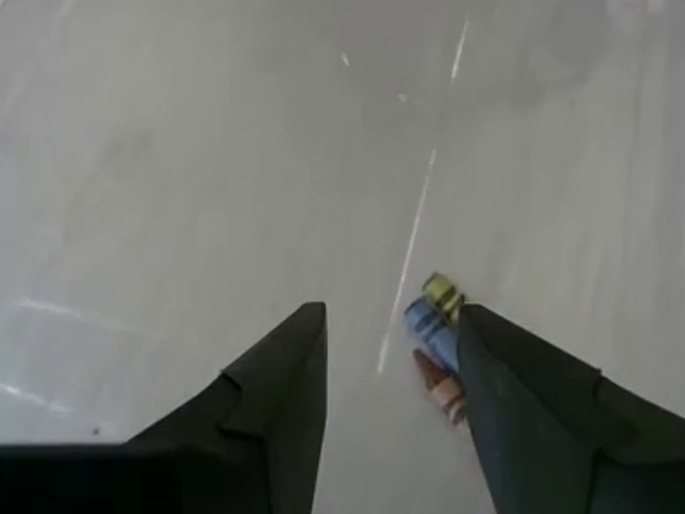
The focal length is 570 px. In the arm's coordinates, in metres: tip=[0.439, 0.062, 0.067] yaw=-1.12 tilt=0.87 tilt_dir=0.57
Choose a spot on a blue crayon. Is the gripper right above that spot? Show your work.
Blue crayon: at (431, 321)
Going straight down, the gripper lands at: (411, 405)
Error right in the picture: about 0.008 m
Error up in the picture: about 0.023 m
Picture right, in the arm's axes = (cos(yaw), sin(yaw)) = (cos(-1.12), sin(-1.12)) = (0.436, -0.900)
Picture up, in the arm's axes = (-sin(yaw), cos(yaw)) = (0.900, 0.436)
Move = error right * picture right + error up * picture up = 0.008 * (0.436, -0.900) + 0.023 * (0.900, 0.436) = (0.024, 0.003) m
Goal = tip + move = (0.439, 0.062) + (0.024, 0.003) = (0.463, 0.065) m
Length of the move = sqrt(0.024^2 + 0.003^2) = 0.024 m
Lined up (within 0.02 m)? 0.024 >= 0.02, so no
